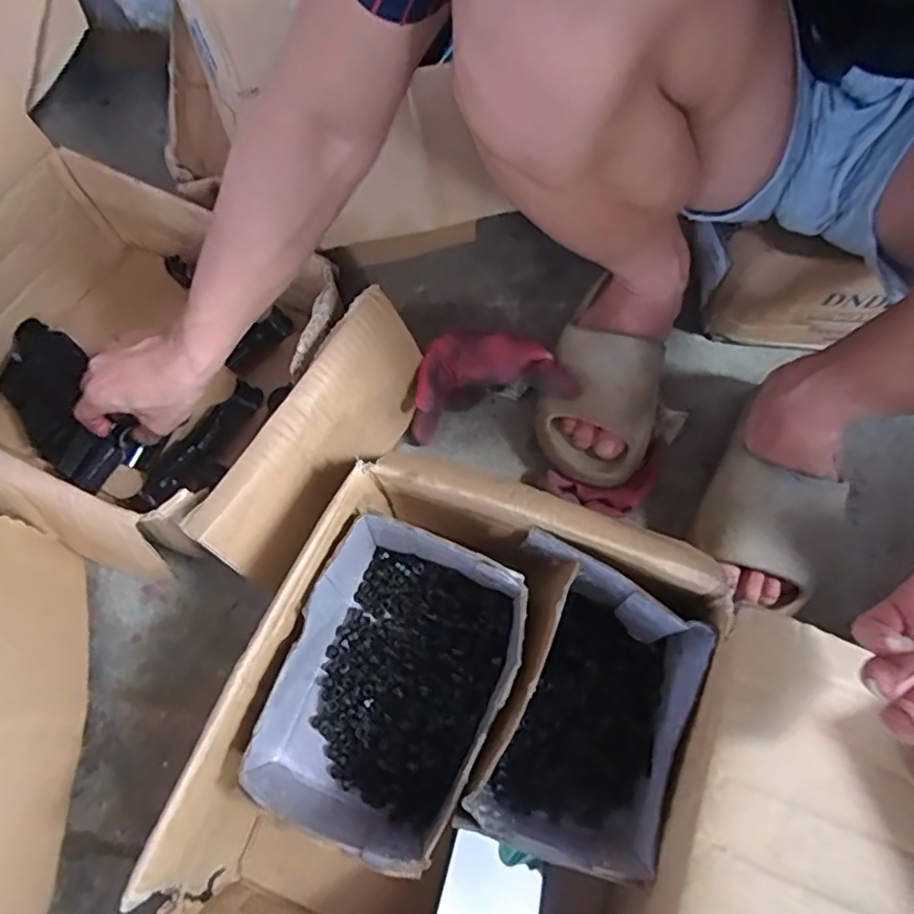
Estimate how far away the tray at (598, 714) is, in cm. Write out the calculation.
Opposite edges: (623, 574), (545, 864)
Actual size ~ 22.5 cm
Size in the image = sqrt((623 - 545)**2 + (864 - 574)**2) = 300 px
Focal length ~ 600 px
Distance from the camera = focal length * actual size / size in the image = 600 * 22.5 / 300 = 45.0 cm
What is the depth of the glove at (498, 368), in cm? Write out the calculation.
Opposite edges: (409, 438), (578, 384)
Actual size ~ 17.8 cm
Size in the image = sqrt((578 - 409)**2 + (438 - 384)**2) = 177 px
Distance from the camera = focal length * actual size / size in the image = 600 * 17.8 / 177 = 60.3 cm
